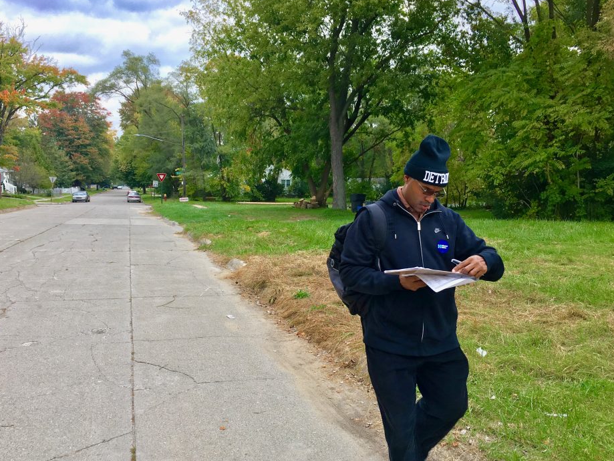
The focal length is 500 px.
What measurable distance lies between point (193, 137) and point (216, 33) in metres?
19.6

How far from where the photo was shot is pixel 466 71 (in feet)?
81.5

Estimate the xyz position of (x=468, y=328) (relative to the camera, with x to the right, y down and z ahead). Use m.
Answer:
(1.77, 1.08, 5.48)

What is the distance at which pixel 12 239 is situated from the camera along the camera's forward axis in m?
14.4

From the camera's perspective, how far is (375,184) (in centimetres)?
4274

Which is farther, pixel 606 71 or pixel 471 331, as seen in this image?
pixel 606 71

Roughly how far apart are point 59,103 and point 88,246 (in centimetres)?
3774

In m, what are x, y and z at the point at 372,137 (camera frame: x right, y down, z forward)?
(4.98, -7.08, 38.07)

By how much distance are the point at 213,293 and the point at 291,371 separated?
3.79m

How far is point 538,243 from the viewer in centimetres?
1047

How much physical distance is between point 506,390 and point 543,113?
17.4 metres

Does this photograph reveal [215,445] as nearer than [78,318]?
Yes

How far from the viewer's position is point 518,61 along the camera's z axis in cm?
2057

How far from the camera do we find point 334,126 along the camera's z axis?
86.9 feet

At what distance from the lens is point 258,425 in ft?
12.3

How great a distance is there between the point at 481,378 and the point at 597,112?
17000 millimetres

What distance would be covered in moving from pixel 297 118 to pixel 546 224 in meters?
18.4

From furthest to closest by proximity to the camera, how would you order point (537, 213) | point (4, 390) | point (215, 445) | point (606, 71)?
point (537, 213), point (606, 71), point (4, 390), point (215, 445)

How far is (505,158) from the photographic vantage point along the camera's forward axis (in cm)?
2114

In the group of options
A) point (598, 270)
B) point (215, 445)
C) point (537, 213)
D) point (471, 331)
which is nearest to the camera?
point (215, 445)

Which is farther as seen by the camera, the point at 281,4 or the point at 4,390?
the point at 281,4

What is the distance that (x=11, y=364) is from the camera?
478cm

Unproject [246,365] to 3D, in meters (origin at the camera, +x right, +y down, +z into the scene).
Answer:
(-0.63, 1.39, 5.08)
